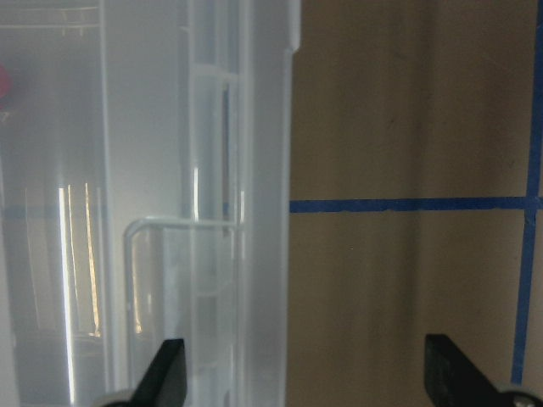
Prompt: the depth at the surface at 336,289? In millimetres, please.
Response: 324

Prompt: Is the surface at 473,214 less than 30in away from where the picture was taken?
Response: yep

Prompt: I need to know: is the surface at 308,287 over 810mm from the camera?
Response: nope

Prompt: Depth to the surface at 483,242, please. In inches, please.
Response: 12.5

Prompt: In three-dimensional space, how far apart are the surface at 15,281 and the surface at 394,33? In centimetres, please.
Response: 35.4

